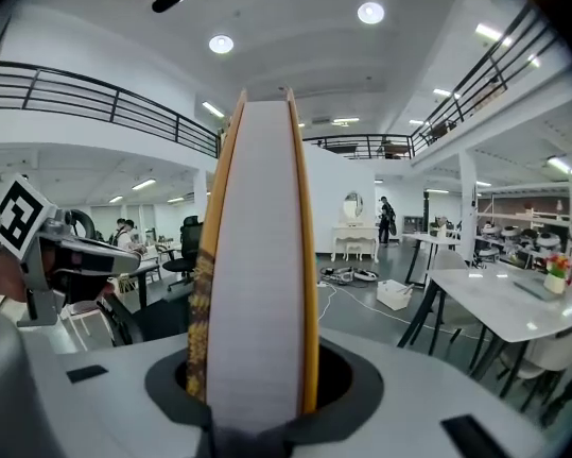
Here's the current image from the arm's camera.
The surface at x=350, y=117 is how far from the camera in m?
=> 6.55
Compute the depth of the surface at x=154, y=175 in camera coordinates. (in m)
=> 3.43
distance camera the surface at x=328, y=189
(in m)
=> 3.69
